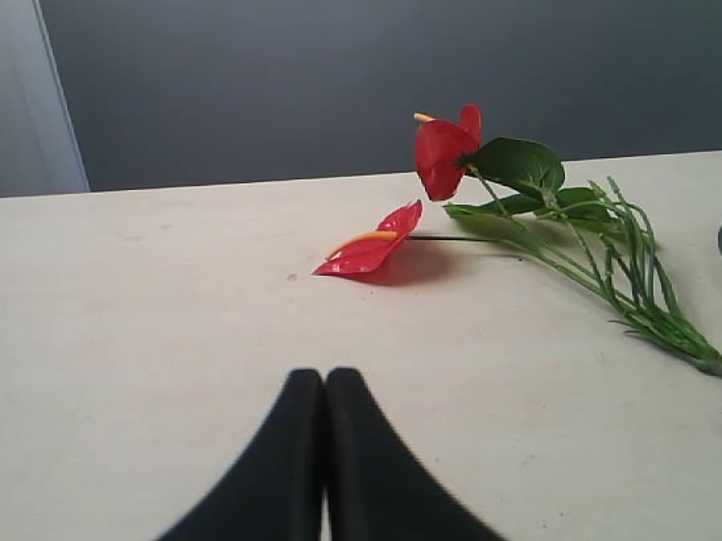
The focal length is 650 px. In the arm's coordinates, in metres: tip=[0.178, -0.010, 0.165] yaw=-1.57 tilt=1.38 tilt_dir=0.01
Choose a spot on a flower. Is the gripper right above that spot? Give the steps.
Flower: at (361, 255)
Where the gripper would land: below the picture
Error right in the picture ≈ 0.029 m
Error up in the picture ≈ 0.362 m
Picture right, in the arm's axes = (cos(yaw), sin(yaw)) = (cos(-1.57), sin(-1.57)) = (0.001, -1.000)
Picture up, in the arm's axes = (-sin(yaw), cos(yaw)) = (1.000, 0.001)
Move = error right × picture right + error up × picture up = 0.029 × (0.001, -1.000) + 0.362 × (1.000, 0.001) = (0.362, -0.029) m
Goal = tip + move = (0.178, -0.010) + (0.362, -0.029) = (0.540, -0.039) m
Distance to move = √(0.362² + (-0.029)²) = 0.363 m
Lined up (within 0.02 m)? 0.363 ≥ 0.02, so no
